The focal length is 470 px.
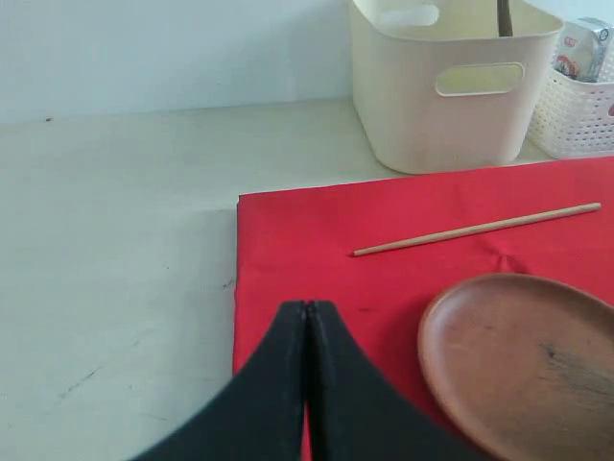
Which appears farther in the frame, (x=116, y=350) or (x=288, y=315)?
(x=116, y=350)

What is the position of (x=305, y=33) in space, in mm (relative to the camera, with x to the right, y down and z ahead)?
(0, -224, 603)

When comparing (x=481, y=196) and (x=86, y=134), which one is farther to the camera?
(x=86, y=134)

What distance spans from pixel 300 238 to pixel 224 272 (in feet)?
0.218

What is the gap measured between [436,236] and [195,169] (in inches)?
10.49

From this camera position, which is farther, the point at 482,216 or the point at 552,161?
the point at 552,161

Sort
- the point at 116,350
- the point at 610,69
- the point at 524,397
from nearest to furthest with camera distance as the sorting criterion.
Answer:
the point at 524,397 → the point at 116,350 → the point at 610,69

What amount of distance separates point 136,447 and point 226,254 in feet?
0.532

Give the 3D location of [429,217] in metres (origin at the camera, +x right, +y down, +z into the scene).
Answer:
(0.106, 0.007, 0.404)

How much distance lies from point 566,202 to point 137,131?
1.579 ft

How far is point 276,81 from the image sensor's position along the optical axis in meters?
0.635

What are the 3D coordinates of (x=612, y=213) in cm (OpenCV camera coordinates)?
(26.1, 0.4, 40.6)

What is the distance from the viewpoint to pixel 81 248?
1.324 feet

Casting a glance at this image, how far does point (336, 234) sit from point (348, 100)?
317mm

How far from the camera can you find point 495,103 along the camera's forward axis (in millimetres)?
436

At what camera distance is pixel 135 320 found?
0.334 m

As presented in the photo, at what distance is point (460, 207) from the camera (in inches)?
16.30

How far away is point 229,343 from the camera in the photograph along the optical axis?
12.36 inches

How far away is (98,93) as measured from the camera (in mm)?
616

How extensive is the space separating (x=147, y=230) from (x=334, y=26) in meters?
0.357

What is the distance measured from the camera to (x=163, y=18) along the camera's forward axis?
572 millimetres

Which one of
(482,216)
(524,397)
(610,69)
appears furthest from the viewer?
(610,69)

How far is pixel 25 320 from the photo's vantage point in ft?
1.110
